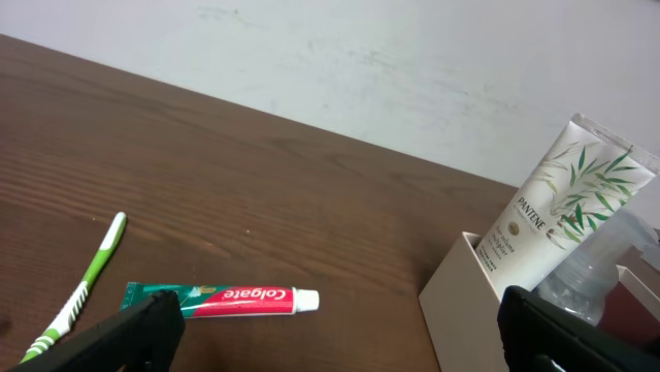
- How close are the fingertips to the Pantene tube near x=592, y=171, distance-wise? Tell me briefly.
- The straight-line distance between the gripper tips and the Pantene tube near x=592, y=171 is 20.5 cm.
